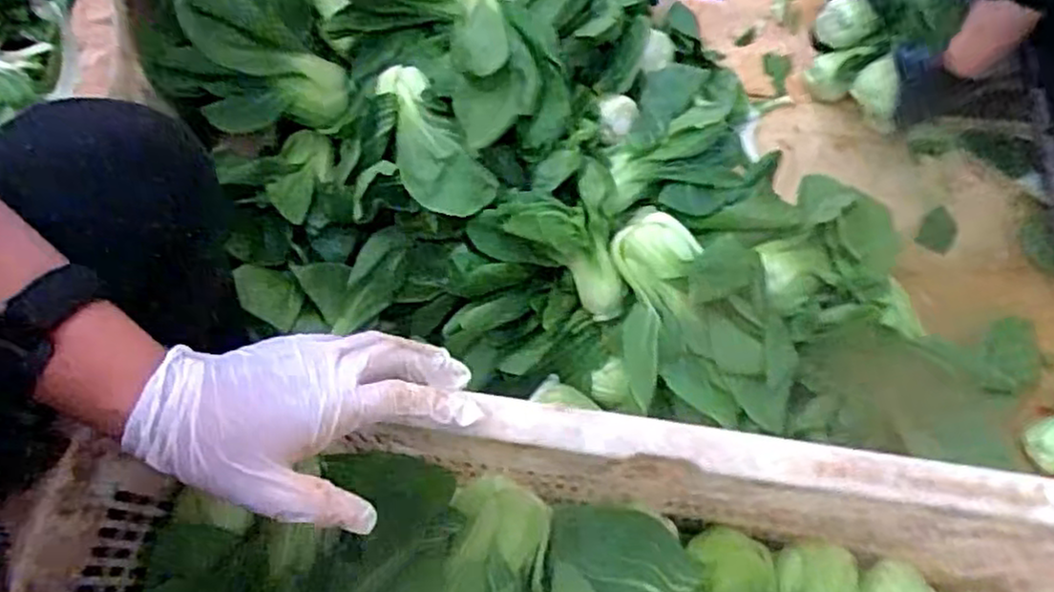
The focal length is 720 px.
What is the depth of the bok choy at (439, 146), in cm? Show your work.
Edge pixels: (379, 74), (474, 213)
Real span ≈ 15.1 cm
Span in the image = √((474 − 379)² + (213 − 74)²) = 168 px
Depth = focal length × real span ÷ span in the image = 720 × 15.1 ÷ 168 = 64.7 cm
